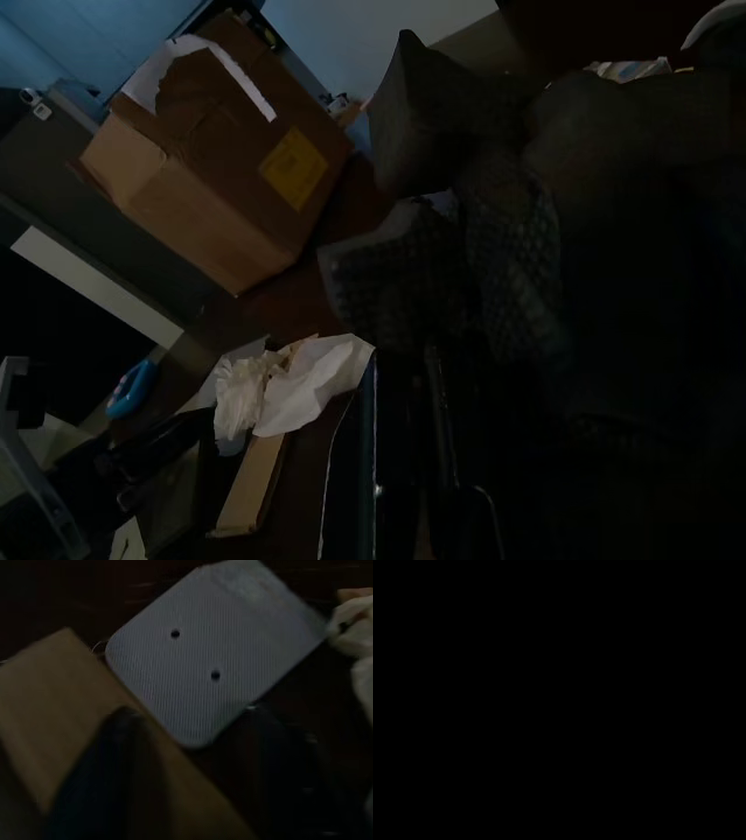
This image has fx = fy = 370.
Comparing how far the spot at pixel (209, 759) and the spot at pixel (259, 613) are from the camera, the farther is the spot at pixel (259, 613).
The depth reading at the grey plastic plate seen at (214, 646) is 13.9 cm.
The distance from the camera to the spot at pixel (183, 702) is 12.8 cm.
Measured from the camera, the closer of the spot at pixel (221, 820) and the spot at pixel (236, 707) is the spot at pixel (221, 820).
